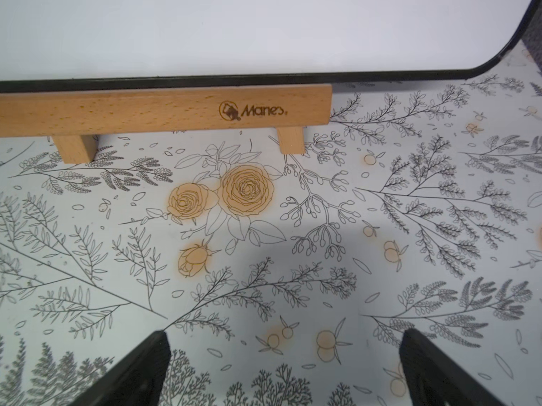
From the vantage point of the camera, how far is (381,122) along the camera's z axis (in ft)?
0.631

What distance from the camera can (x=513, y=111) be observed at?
19.6 centimetres

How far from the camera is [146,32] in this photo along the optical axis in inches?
5.05

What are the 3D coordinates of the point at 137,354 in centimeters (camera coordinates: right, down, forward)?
(-4.5, 4.8, 8.1)

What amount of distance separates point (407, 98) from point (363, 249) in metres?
0.136

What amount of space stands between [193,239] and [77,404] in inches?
3.82

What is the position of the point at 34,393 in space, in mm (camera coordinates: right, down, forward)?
(-122, 92, 127)

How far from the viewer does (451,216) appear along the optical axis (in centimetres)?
16.0

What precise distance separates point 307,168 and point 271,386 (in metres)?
0.129

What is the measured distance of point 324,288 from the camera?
14.3cm

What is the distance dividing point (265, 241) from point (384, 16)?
13.8cm

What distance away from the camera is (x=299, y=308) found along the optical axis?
0.139 metres

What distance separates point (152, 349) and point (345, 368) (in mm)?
99

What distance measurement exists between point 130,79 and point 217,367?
0.517 feet

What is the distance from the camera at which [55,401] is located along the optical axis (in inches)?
4.93

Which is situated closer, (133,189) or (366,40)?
(366,40)

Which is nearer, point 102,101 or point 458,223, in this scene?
point 102,101

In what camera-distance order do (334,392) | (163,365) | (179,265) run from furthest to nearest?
(179,265)
(334,392)
(163,365)

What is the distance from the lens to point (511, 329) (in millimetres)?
132

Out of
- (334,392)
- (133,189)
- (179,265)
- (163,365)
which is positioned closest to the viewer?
(163,365)

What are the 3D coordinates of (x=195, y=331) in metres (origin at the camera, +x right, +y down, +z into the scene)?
(-0.042, 0.068, 0.136)

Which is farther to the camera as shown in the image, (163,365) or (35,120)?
(35,120)

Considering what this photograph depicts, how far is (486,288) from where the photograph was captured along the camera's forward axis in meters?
0.141
